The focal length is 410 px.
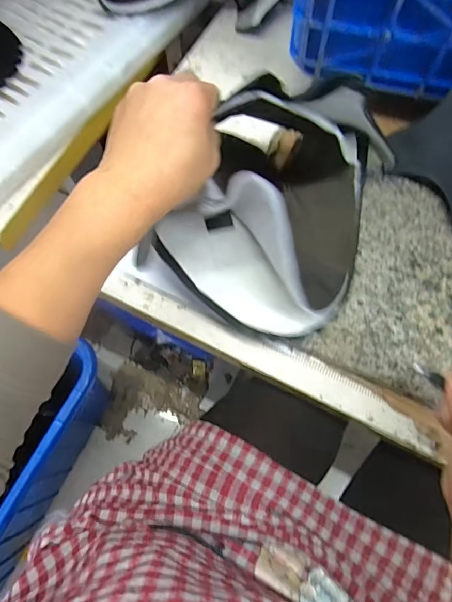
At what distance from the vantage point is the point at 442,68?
0.44 metres

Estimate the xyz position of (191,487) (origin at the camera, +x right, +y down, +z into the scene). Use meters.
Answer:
(-0.037, 0.205, 0.447)

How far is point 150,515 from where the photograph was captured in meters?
0.42

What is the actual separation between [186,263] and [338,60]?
29.5 centimetres

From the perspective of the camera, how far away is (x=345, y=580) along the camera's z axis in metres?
0.42

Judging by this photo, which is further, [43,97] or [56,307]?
[43,97]

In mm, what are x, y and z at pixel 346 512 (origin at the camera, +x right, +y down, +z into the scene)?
(132, 231, 443)

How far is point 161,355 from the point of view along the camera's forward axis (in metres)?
1.17

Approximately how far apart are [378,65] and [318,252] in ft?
0.77

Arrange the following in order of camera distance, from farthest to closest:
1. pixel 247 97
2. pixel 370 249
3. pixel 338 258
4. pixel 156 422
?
pixel 156 422, pixel 370 249, pixel 338 258, pixel 247 97

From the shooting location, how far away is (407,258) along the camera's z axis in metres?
0.45

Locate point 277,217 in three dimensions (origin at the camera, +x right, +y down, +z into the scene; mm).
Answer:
(44, -73, 354)

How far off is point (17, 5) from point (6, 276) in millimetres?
585

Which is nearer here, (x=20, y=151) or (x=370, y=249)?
(x=370, y=249)

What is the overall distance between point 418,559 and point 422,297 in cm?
27.3

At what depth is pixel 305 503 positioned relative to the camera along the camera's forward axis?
44.5cm

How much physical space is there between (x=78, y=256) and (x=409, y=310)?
1.096 feet

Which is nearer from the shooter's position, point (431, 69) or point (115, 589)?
point (115, 589)

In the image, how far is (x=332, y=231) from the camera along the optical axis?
1.352 ft

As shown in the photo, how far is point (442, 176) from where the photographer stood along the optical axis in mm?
457

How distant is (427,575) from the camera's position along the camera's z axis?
416mm

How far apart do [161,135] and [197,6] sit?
0.46 m

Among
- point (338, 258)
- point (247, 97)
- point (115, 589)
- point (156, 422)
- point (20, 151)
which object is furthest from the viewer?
point (156, 422)
